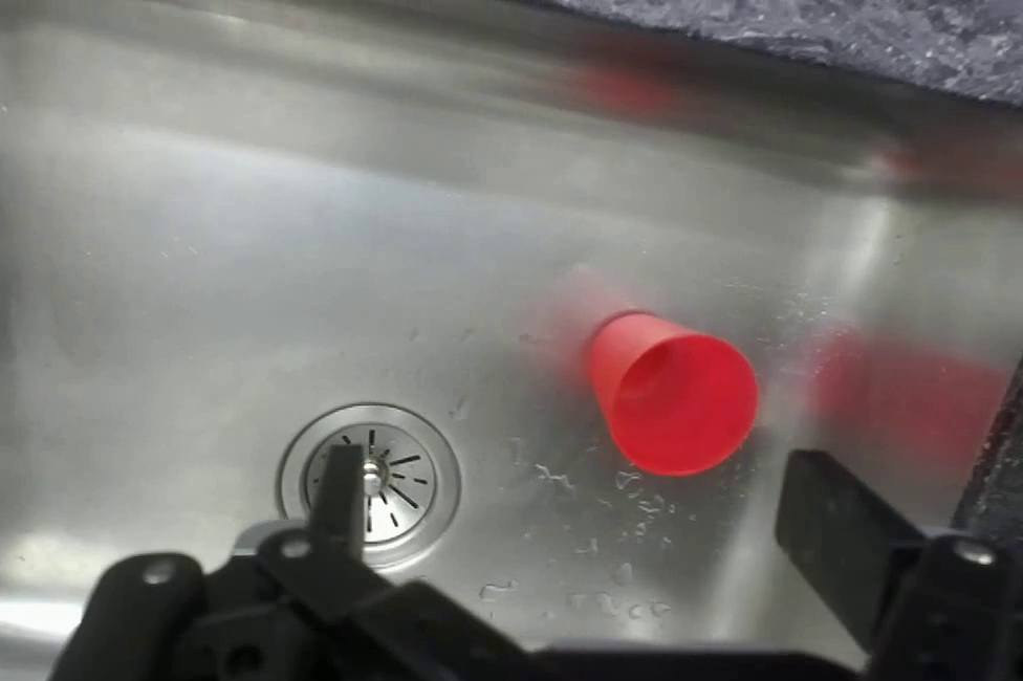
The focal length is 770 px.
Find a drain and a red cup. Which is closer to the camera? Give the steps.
Drain: at (410, 483), depth ≈ 50.4 cm
Red cup: at (671, 375), depth ≈ 44.8 cm
Comparison: 44.8 < 50.4
Answer: red cup
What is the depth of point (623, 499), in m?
0.519
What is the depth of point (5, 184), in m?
0.422
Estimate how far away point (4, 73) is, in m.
0.403
